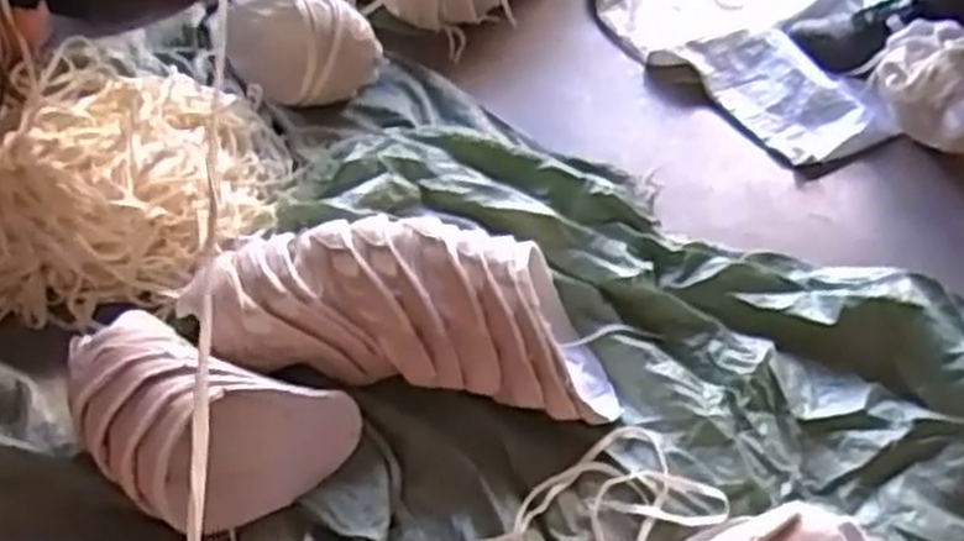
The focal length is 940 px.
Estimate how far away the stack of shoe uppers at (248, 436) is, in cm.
92.4
